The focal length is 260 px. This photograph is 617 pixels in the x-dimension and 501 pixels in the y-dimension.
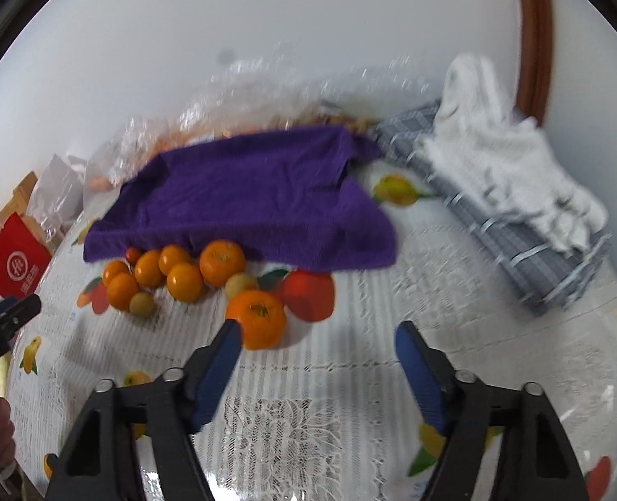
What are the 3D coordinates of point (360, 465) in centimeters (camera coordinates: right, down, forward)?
(2.9, 12.6, 11.1)

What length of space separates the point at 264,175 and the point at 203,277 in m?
0.17

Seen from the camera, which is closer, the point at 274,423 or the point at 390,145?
the point at 274,423

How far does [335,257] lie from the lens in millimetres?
208

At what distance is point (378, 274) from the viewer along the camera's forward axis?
205 millimetres

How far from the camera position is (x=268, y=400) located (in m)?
0.15

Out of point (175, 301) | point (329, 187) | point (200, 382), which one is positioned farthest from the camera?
point (329, 187)

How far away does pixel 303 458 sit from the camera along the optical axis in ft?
0.39

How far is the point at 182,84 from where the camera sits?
1.300ft

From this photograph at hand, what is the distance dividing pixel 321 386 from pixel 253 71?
445mm

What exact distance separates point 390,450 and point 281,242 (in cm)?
17.6

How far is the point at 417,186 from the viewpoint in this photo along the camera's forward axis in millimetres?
279

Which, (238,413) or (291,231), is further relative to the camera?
(291,231)

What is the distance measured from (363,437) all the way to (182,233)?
226mm

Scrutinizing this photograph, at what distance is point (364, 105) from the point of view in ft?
1.14

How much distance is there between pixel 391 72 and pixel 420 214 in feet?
0.69

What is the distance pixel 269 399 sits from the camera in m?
0.15

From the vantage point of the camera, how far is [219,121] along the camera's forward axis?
384mm

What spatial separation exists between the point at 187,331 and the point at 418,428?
188 mm

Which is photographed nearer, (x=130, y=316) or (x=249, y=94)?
(x=130, y=316)

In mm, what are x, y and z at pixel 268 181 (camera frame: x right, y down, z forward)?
(-50, -86, 312)

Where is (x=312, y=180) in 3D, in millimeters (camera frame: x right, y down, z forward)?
(4, -81, 292)

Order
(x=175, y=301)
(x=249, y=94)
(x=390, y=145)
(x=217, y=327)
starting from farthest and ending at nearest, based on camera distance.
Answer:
(x=249, y=94) > (x=390, y=145) > (x=175, y=301) > (x=217, y=327)
